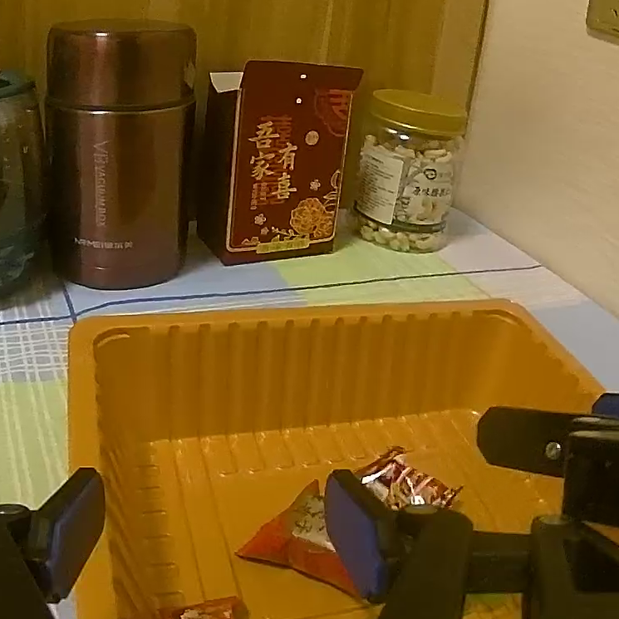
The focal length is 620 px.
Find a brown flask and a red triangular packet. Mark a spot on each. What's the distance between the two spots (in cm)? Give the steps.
Brown flask: at (120, 154), depth ≈ 41.8 cm
Red triangular packet: at (292, 537), depth ≈ 24.9 cm
Offset across the image ≈ 23.1 cm
Depth offset = 41.8 − 24.9 = 16.9 cm
Distance = √(offset across the image² + depth offset²) = √(23.1² + 16.9²) = 28.6 cm
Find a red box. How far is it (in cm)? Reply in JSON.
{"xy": [287, 161], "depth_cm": 47.4}
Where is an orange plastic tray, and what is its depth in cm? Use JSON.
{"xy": [316, 323], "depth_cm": 32.7}
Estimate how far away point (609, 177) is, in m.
0.48
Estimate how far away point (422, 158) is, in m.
0.52
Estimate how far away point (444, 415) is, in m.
0.36
